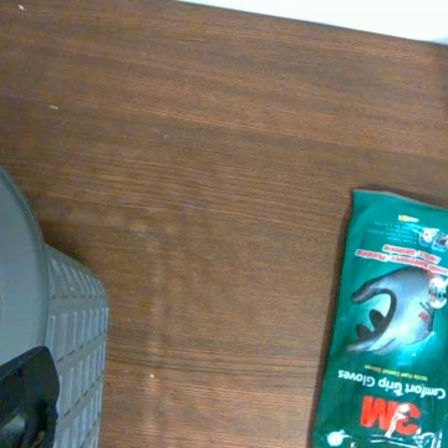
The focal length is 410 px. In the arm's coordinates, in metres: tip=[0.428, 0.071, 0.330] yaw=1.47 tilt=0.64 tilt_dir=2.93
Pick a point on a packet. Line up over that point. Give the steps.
Packet: at (386, 403)
Spot straight below the gripper: (229, 314)
Error right in the picture: about 0.161 m
Error up in the picture: about -0.087 m
Picture right, in the arm's axes = (cos(yaw), sin(yaw)) = (cos(1.47), sin(1.47)) = (0.101, 0.995)
Picture up, in the arm's axes = (-sin(yaw), cos(yaw)) = (-0.995, 0.101)
Move = error right * picture right + error up * picture up = 0.161 * (0.101, 0.995) + (-0.087) * (-0.995, 0.101) = (0.103, 0.151) m
Target = tip + move = (0.428, 0.071) + (0.103, 0.151) = (0.531, 0.222) m
Length of the move = sqrt(0.103^2 + 0.151^2) = 0.183 m
Lined up already (within 0.02 m)? 0.183 >= 0.02, so no
